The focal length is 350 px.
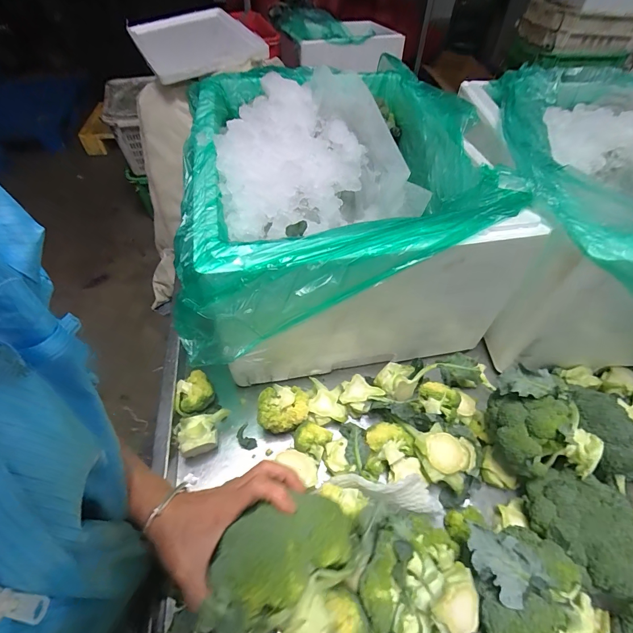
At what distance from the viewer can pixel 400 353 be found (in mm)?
555

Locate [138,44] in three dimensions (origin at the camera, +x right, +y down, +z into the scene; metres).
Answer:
(-0.648, -0.990, 1.263)

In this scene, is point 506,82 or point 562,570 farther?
point 506,82

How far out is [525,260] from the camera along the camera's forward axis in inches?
16.15

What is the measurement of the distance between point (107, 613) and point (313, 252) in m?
0.34

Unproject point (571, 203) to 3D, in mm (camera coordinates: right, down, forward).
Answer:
(289, -128, 393)

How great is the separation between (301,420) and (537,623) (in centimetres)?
29.9

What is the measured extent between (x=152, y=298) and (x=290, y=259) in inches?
58.43

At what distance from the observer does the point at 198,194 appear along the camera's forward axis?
0.43m

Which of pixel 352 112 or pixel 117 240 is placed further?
pixel 117 240

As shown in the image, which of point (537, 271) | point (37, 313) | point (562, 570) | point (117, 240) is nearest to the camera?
point (37, 313)

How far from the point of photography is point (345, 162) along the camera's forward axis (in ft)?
1.74

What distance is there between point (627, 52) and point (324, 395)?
2.71m

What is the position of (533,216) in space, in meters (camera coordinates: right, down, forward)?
(0.256, -0.118, 0.410)

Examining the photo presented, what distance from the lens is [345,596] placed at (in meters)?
0.35

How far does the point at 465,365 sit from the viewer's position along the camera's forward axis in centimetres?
50.4

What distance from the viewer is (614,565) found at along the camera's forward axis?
0.34 m

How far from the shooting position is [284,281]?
14.33 inches

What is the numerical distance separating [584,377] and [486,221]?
31.8cm

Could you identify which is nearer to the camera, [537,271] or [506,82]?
[537,271]

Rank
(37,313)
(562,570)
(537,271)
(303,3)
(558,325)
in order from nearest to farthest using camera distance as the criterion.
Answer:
(37,313) < (562,570) < (537,271) < (558,325) < (303,3)

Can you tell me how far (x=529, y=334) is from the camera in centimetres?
49.0

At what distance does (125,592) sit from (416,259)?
1.316 feet
